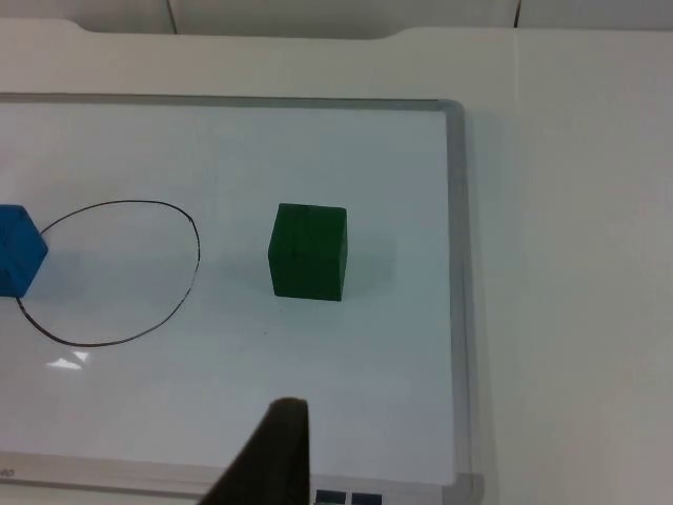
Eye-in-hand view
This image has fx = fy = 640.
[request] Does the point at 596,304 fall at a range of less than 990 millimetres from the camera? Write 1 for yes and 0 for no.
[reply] 1
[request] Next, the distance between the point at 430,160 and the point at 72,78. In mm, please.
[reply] 396 millimetres
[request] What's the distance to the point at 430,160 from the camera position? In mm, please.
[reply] 564 millimetres
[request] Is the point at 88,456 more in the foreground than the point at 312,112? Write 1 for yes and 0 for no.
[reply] 1
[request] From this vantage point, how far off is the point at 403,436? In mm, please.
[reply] 400 millimetres
